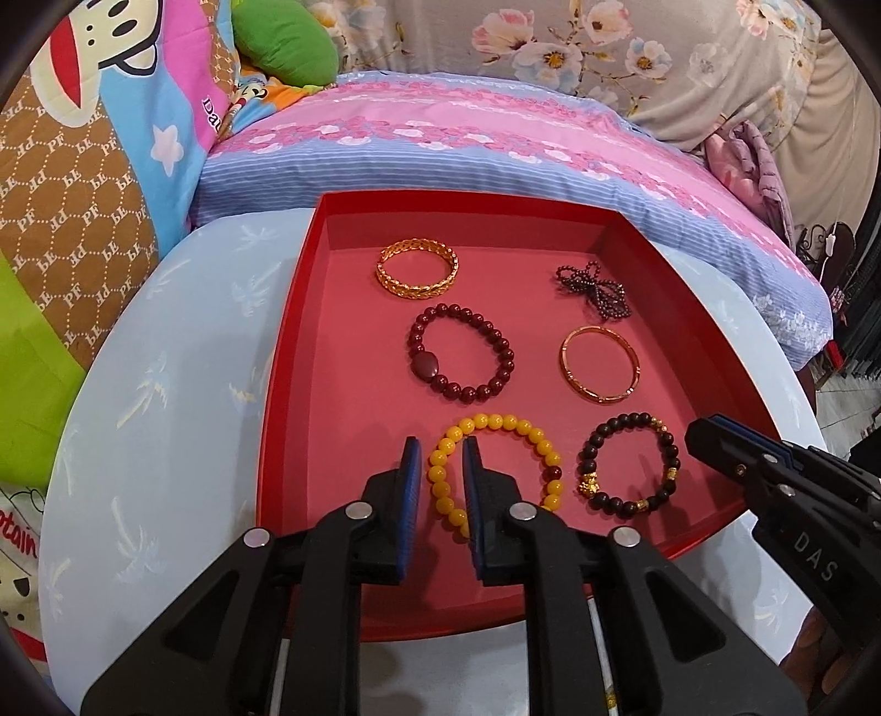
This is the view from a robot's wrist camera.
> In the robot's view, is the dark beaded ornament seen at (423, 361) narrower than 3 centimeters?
no
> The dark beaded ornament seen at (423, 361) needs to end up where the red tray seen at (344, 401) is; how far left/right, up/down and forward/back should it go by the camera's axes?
left by 3.9 centimeters, down by 1.9 centimeters and back by 1.4 centimeters
